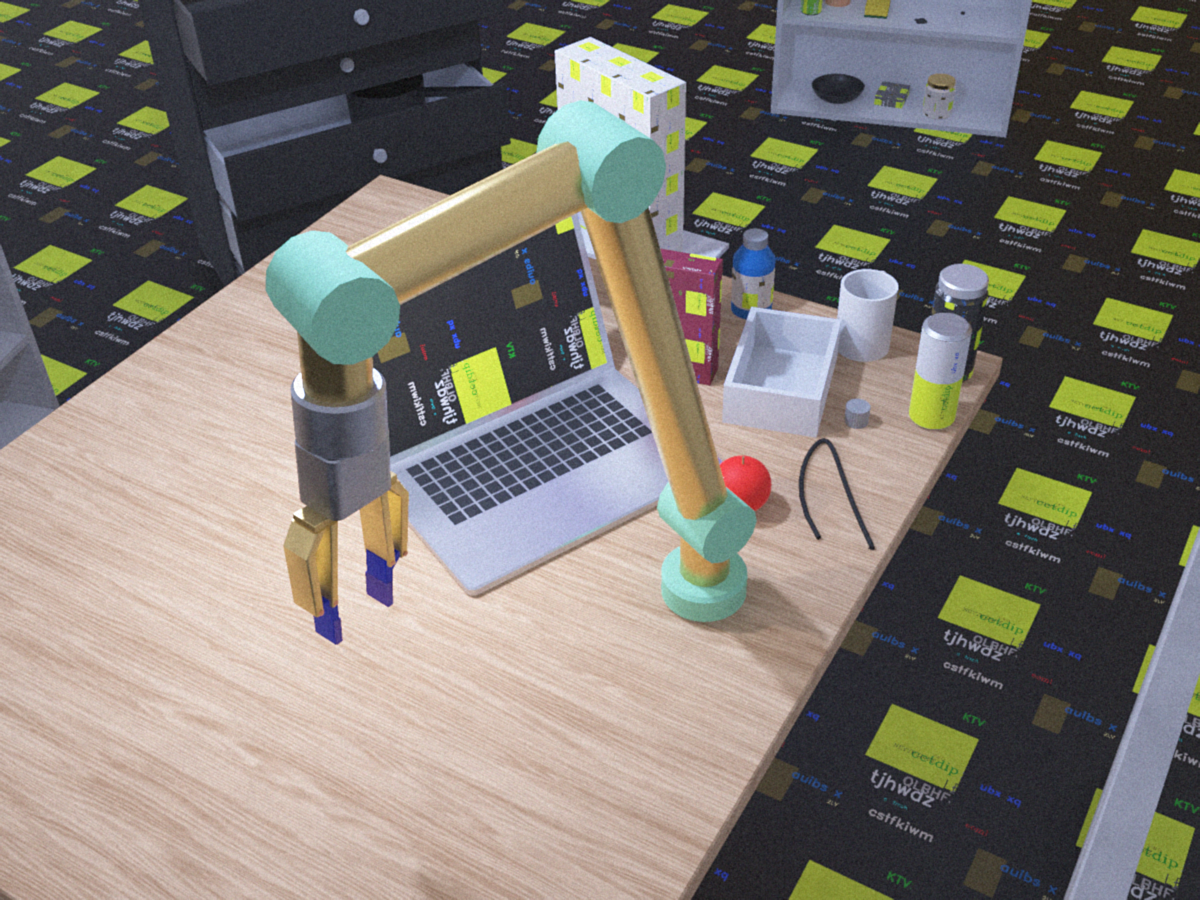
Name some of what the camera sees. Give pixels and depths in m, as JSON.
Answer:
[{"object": "bin", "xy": [781, 365], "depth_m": 1.668}]

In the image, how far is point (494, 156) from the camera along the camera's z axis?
293.8 cm

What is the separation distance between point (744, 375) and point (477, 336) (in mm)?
335

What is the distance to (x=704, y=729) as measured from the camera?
4.120ft

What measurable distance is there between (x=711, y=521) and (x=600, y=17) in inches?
123.34

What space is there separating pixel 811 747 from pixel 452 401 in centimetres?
85.4

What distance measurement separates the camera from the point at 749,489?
4.706 feet

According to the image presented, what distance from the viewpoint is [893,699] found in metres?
2.11

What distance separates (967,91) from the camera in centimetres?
359.6

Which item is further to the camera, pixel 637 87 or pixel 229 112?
pixel 229 112

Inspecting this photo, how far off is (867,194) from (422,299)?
1999 millimetres

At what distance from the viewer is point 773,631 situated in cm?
134.5

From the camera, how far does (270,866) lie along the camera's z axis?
115.7 centimetres

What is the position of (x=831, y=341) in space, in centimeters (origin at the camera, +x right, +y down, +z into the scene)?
(27.6, -12.9, 161.5)

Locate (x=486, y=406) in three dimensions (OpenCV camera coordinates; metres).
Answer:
(-0.132, -0.051, 1.577)

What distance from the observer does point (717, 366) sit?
5.452 feet

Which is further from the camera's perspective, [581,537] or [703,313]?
[703,313]
